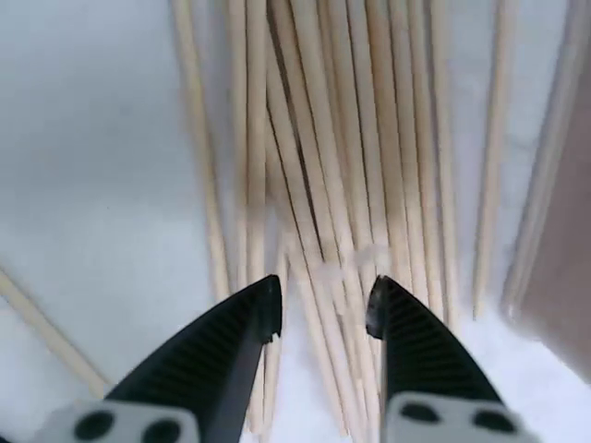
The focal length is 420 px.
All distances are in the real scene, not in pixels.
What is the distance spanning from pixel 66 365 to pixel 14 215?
0.209 ft

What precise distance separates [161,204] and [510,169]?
0.135 meters

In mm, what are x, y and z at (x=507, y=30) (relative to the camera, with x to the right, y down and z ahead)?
(73, -69, 151)

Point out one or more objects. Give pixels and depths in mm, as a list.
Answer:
- chopsticks (342, 138): 157 mm
- basket wall (563, 221): 171 mm

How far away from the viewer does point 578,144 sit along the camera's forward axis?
161 mm

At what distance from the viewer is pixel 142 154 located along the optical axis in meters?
0.150

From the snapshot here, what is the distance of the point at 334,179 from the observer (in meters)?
0.159

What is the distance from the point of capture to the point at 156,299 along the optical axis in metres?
0.166

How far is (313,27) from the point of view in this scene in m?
0.142

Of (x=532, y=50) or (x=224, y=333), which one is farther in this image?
(x=532, y=50)

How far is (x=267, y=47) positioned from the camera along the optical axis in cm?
14.4

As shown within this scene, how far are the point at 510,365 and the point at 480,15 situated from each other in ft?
0.487

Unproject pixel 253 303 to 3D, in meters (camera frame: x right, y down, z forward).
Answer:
(-0.014, 0.023, 0.115)

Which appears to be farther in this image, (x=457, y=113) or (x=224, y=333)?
(x=457, y=113)

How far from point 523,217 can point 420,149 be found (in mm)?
53

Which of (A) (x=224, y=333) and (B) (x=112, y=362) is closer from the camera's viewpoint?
(A) (x=224, y=333)

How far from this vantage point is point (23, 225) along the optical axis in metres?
0.152

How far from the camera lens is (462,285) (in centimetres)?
17.7
